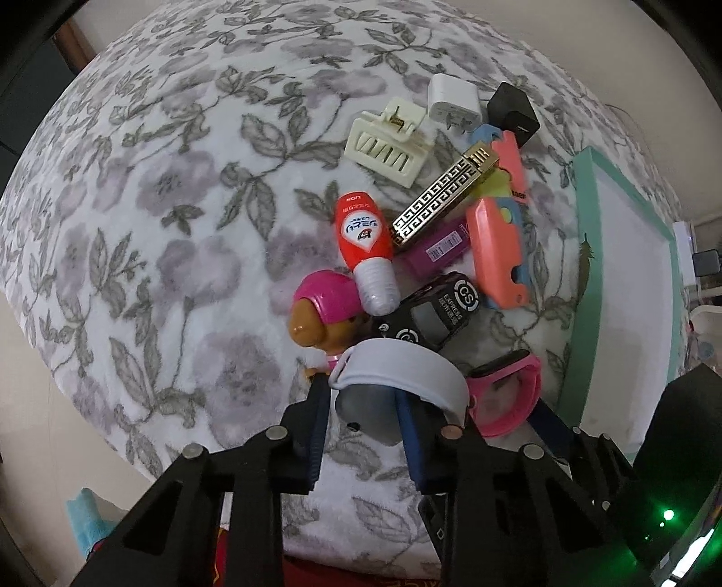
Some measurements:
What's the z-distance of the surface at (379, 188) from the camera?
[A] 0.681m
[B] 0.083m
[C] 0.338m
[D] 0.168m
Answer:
D
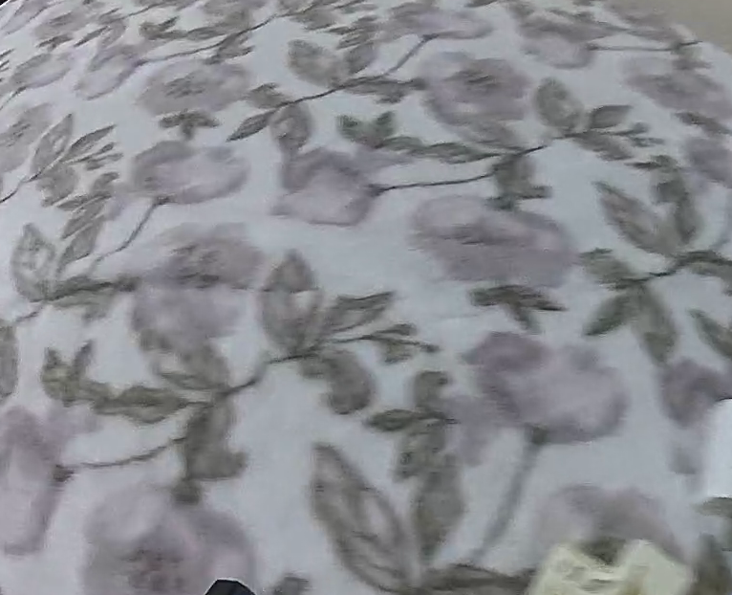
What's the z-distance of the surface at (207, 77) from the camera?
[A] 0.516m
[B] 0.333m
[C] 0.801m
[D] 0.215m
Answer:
B
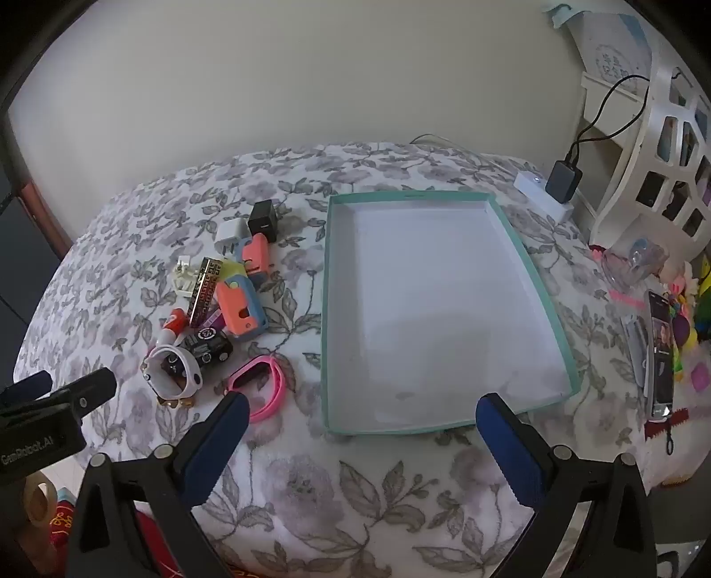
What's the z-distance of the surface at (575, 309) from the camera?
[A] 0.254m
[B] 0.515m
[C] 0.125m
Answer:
A
